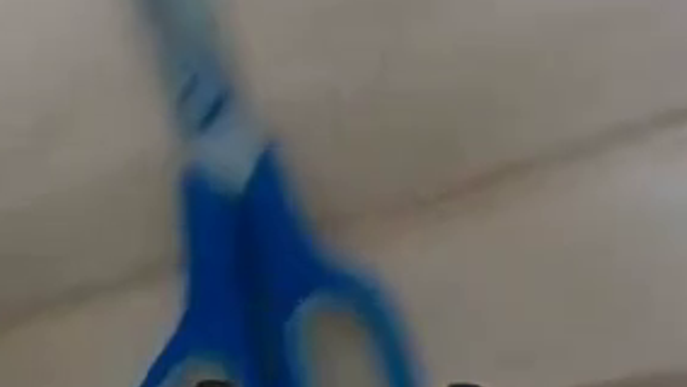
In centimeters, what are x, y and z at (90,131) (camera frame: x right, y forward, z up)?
(-6.5, 19.8, 1.6)

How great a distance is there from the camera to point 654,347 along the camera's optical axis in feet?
0.62

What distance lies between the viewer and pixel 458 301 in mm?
192

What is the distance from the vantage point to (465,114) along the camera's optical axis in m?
0.19

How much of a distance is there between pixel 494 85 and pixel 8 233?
0.13 m

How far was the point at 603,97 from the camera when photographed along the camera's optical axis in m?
0.19

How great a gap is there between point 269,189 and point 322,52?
35mm

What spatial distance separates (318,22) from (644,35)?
0.243ft

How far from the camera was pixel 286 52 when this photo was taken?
0.636 feet

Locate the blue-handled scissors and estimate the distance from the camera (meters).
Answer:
(262,298), 0.185 meters

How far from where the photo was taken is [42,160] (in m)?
0.20

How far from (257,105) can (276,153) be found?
1.3 cm

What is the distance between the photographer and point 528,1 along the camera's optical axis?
0.19 m

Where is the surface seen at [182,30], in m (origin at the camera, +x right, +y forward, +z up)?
(-0.040, 0.196, 0.040)

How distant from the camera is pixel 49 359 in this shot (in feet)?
0.66
